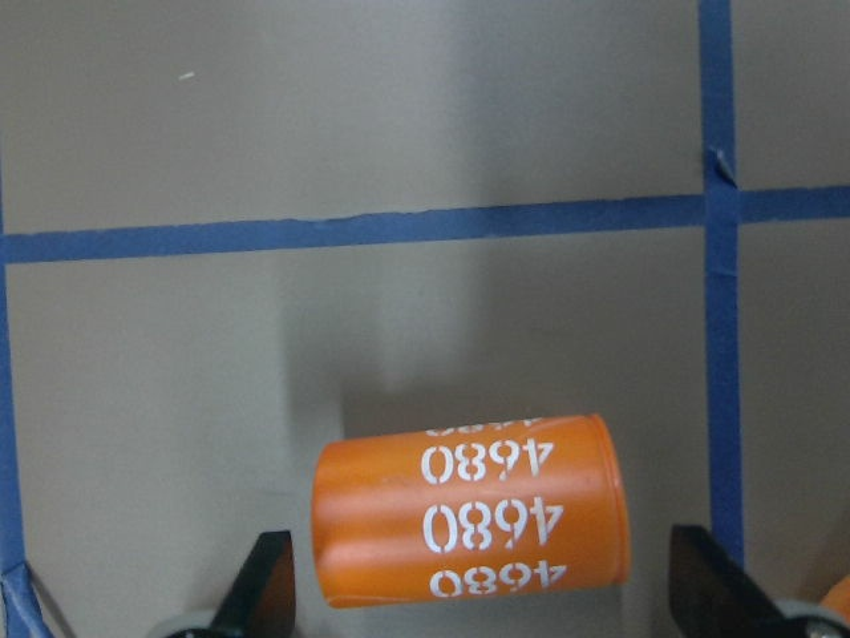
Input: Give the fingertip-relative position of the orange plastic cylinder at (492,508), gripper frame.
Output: 0.4 cm to the right / 1.0 cm up / 0.2 cm back
